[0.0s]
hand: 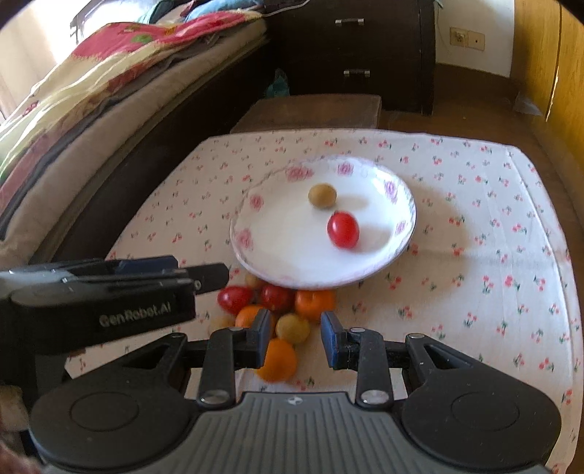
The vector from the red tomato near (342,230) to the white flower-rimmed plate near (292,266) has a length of 58 mm.
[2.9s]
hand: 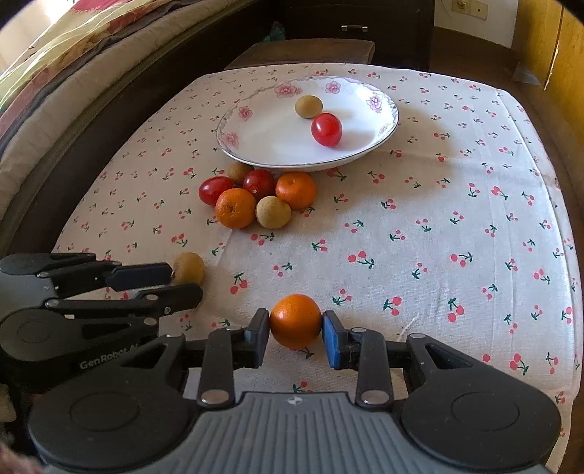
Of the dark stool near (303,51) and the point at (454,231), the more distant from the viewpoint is the dark stool near (303,51).
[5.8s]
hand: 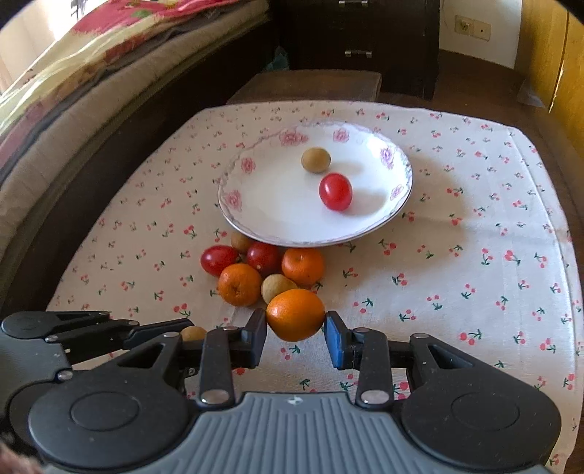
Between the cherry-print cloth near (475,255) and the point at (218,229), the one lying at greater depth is the point at (218,229).
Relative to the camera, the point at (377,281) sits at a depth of 209 mm.
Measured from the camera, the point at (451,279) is 196 mm away.
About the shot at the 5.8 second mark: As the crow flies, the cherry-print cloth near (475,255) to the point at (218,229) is 247 mm.
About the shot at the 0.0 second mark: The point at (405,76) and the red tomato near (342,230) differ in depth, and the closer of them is the red tomato near (342,230).
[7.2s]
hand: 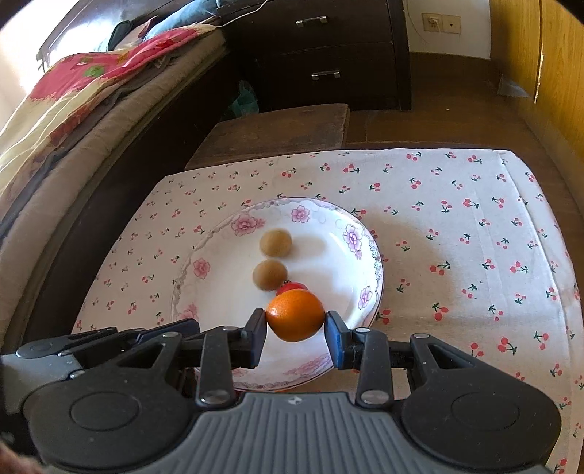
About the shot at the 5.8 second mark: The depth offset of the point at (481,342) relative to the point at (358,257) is -61 mm.
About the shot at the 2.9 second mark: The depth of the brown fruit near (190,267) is 192 mm.
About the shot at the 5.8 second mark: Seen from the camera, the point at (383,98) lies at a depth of 810 mm.
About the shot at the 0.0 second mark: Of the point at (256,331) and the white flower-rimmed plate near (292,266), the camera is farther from the white flower-rimmed plate near (292,266).
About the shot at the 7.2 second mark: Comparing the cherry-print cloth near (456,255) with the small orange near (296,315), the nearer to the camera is the small orange.
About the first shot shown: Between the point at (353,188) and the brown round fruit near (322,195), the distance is 45 mm.
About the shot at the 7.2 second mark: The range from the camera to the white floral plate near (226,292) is 253 mm.
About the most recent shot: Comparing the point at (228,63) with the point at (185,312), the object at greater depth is the point at (228,63).
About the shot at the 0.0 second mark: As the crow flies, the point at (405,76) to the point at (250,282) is 899 mm.
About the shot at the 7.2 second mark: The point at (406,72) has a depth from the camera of 665 mm.
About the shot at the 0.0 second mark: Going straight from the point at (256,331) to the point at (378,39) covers 947 mm.
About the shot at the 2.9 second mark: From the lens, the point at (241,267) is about 210 mm away.
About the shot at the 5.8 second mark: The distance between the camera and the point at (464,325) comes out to 173 mm.
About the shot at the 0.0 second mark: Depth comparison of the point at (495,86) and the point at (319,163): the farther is the point at (495,86).
